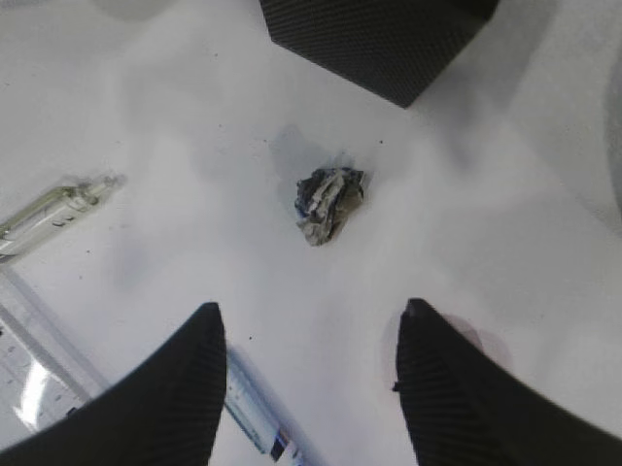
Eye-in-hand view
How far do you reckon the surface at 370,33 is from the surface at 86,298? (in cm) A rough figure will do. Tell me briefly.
The real-world distance between the surface at 370,33 and the surface at 86,298 is approximately 17 centimetres.

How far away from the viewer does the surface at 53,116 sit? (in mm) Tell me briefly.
The range from the camera to the surface at 53,116 is 225 millimetres.

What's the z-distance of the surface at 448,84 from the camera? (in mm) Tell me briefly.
The surface at 448,84 sits 223 millimetres from the camera.

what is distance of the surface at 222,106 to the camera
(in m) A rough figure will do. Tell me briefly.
The range from the camera to the surface at 222,106 is 0.22 metres.

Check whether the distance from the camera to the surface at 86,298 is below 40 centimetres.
yes

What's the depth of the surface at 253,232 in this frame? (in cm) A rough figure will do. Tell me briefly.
The z-distance from the camera to the surface at 253,232 is 22 centimetres.

